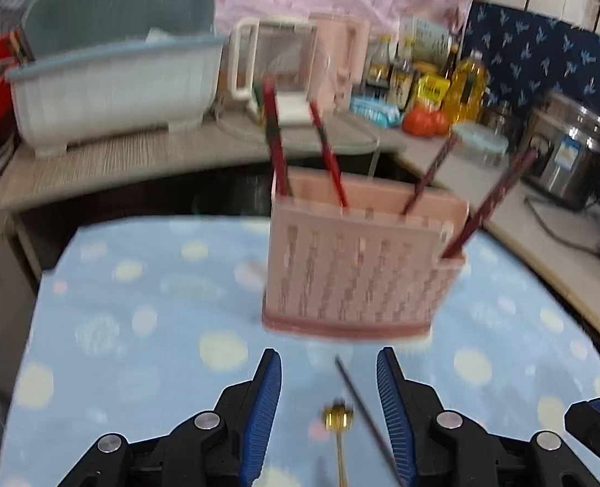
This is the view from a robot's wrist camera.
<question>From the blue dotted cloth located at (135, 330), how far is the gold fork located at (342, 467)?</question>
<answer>Close to 0.232 m.</answer>
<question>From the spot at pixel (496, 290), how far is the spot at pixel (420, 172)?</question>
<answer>Close to 0.311 m.</answer>
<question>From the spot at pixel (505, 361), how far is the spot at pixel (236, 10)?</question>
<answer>Close to 0.890 m.</answer>
